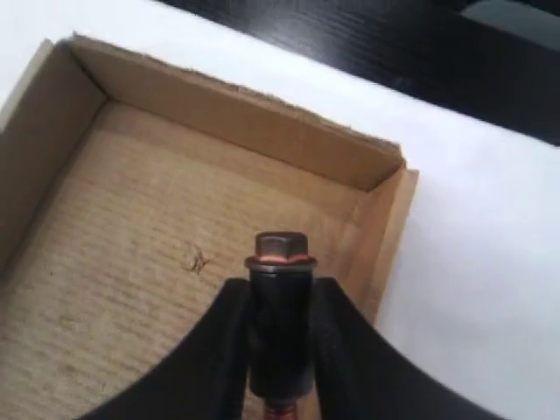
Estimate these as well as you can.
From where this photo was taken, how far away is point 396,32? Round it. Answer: Point 396,32 lies at roughly 23 cm from the camera.
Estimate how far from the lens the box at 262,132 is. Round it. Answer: Relative to the camera, the box at 262,132 sits at a depth of 19 cm.
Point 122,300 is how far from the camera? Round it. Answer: Along the camera's viewing axis, point 122,300 is 19 cm out.
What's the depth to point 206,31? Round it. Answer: In this image, the depth of point 206,31 is roughly 23 cm.
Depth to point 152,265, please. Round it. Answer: Relative to the camera, point 152,265 sits at a depth of 20 cm.
